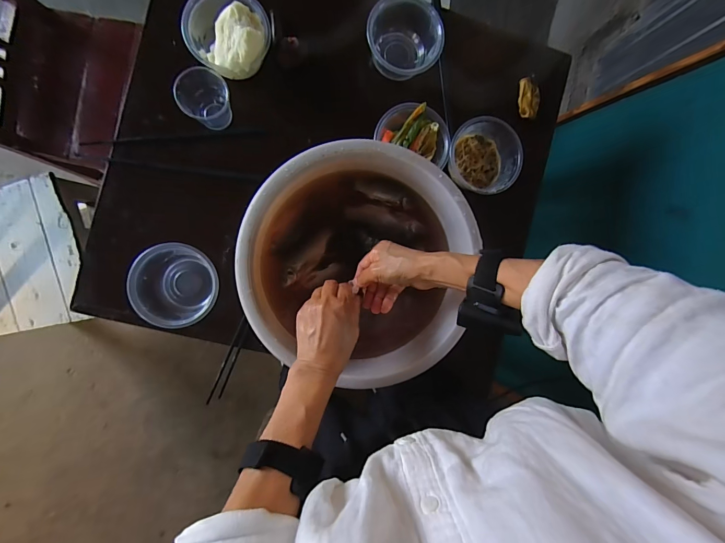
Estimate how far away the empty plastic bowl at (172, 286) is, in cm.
50.0
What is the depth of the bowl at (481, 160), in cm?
55.3
